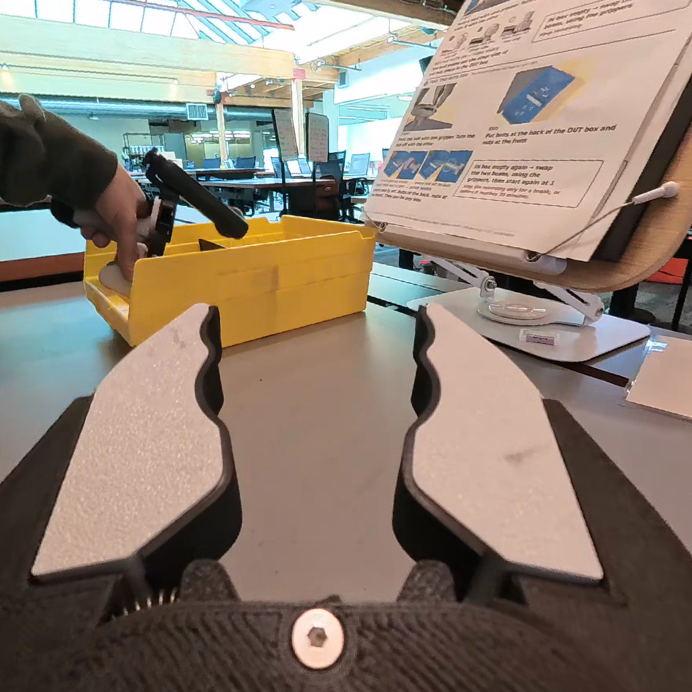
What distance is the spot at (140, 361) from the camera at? 9.7 cm
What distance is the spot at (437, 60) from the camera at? 52.0 cm
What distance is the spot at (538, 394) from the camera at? 9.5 cm
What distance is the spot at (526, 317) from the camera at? 49.7 cm
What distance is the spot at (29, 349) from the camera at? 43.5 cm
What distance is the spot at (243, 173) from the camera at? 459.4 cm
